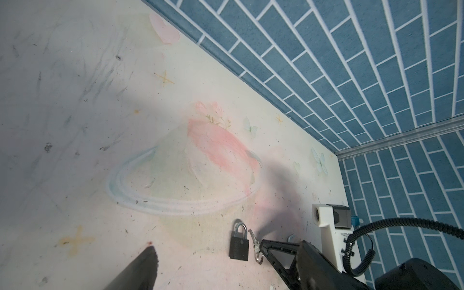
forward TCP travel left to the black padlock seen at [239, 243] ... 0.107m
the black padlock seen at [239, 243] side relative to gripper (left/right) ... Right
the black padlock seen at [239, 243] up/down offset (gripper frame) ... Down: 0.132m
